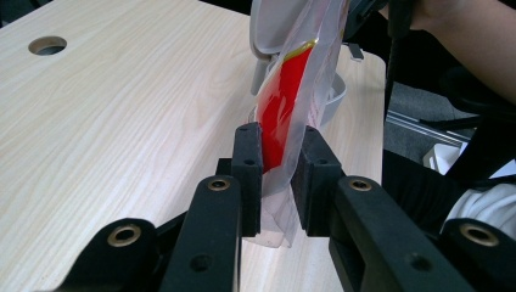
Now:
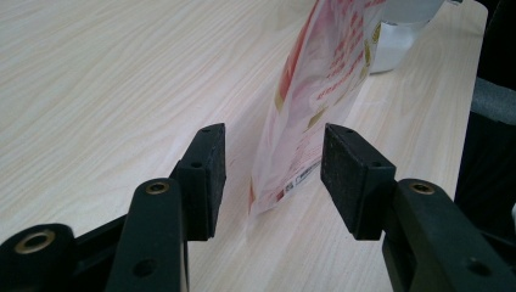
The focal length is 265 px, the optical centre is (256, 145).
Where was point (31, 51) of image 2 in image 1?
out of view
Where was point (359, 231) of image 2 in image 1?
on the gripper
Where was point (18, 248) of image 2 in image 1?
on the gripper
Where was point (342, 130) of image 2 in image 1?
on the gripper
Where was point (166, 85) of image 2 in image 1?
[88, 229]
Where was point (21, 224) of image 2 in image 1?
out of view
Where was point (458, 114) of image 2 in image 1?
hidden
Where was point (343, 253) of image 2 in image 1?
out of view
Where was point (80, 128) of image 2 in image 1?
out of view
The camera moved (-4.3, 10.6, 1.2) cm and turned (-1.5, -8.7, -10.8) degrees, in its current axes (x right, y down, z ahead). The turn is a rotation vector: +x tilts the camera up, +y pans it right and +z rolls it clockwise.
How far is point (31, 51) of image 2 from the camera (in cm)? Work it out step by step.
Match in image 1: out of view, so can't triangulate
Estimated depth ≈ 26.9 cm
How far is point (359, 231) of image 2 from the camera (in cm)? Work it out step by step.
Match in image 1: it moves with the camera, so can't triangulate
Estimated depth ≈ 8.3 cm
